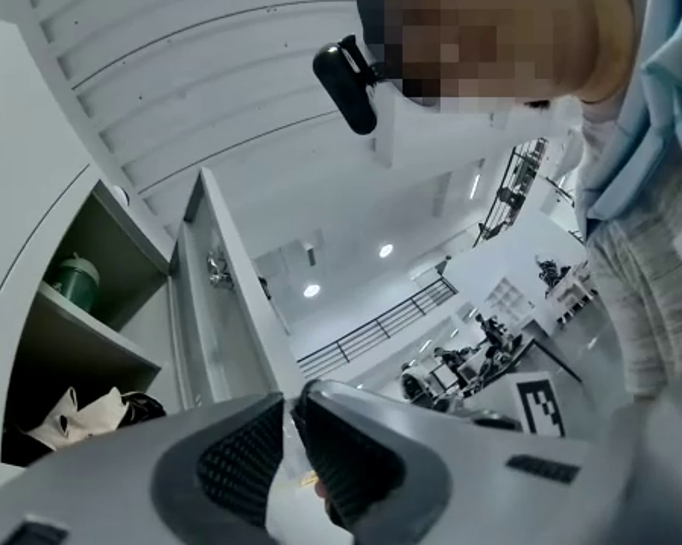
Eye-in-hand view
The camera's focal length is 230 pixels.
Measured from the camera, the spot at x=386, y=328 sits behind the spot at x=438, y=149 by 14.6 feet.
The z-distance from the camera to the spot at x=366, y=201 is 6.9 feet.
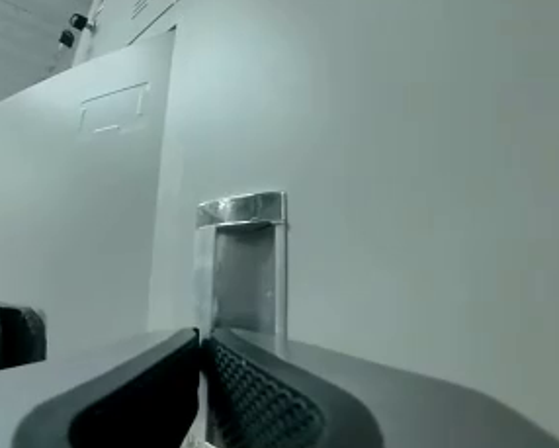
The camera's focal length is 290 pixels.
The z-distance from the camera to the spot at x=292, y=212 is 0.4 feet.
